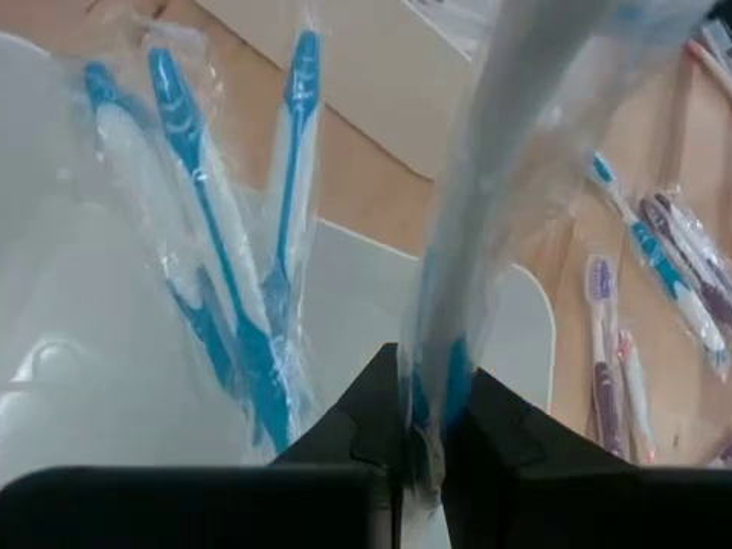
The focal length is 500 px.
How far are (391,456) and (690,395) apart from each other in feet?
1.132

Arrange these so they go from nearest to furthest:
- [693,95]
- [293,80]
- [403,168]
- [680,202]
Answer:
[293,80]
[403,168]
[680,202]
[693,95]

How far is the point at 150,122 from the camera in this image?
0.132m

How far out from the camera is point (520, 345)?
174mm

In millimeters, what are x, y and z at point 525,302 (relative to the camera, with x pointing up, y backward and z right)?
(-10, -173, 56)

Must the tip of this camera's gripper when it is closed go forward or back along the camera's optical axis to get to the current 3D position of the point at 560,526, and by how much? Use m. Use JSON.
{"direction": "back", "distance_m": 0.063}

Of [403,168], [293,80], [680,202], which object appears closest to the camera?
[293,80]

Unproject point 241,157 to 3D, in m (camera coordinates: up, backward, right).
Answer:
(0.052, -0.224, -0.056)

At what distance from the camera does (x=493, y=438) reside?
0.064 meters

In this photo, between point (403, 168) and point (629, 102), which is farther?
point (629, 102)

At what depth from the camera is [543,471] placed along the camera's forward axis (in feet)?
0.181

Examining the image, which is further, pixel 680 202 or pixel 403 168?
pixel 680 202

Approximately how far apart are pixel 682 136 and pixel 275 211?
0.388 meters

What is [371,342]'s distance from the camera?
226mm

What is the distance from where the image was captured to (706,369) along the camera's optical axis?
1.109ft

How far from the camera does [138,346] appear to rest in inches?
7.30

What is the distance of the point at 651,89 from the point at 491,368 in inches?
13.45

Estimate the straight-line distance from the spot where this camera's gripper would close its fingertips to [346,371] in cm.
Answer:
11.4

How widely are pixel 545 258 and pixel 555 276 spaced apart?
0.042 feet

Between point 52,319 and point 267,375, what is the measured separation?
0.088 meters

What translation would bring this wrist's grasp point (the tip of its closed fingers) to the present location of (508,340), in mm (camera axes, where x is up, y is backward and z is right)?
(-4, -67, 39)

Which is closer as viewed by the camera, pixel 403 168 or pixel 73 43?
pixel 73 43

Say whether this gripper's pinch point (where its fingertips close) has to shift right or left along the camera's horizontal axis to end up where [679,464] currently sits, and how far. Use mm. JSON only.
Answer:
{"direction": "right", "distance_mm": 185}

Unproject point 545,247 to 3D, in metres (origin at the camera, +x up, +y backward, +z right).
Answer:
(0.016, -0.296, 0.108)

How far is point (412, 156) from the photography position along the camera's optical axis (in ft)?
0.834

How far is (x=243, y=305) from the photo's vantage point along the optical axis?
0.144 metres
